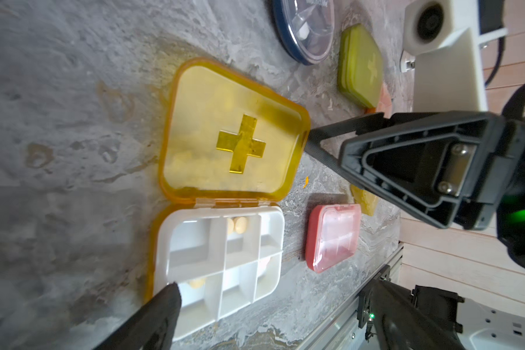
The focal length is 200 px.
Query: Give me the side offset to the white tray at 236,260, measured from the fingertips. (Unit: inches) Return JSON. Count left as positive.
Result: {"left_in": 1.0}
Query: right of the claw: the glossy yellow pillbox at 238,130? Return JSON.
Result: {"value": false}
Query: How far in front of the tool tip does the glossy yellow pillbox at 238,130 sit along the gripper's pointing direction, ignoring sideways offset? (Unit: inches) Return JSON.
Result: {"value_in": 2.9}
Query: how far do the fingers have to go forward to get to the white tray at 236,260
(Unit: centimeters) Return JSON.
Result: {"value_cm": 2.9}
